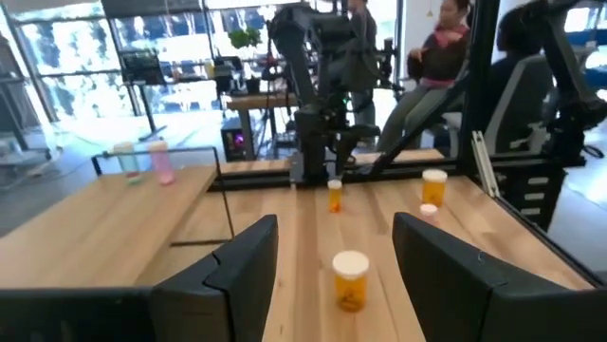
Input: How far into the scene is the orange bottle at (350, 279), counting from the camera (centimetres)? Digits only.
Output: 37.9
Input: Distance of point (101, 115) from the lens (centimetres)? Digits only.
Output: 408.3
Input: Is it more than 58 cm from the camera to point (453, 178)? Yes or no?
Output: Yes
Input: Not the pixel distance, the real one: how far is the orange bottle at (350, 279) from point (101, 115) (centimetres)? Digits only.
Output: 474.1
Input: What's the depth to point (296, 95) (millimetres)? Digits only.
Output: 705
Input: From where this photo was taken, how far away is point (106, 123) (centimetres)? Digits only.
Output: 426.1
